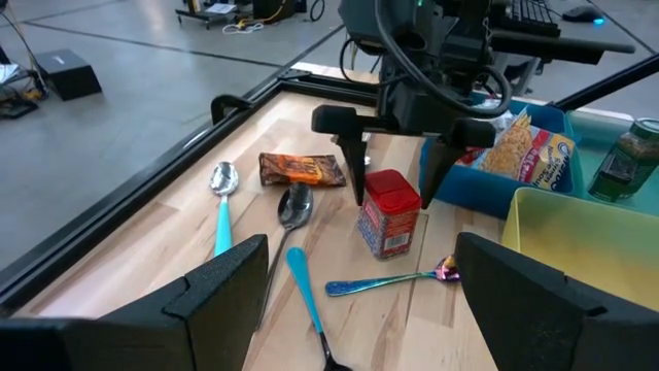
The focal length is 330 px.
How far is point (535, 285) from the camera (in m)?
0.070
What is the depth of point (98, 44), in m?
3.704
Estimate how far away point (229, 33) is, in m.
4.153
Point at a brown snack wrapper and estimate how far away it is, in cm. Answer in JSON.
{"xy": [302, 168], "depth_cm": 48.9}
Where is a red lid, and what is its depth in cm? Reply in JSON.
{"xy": [391, 210], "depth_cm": 33.4}
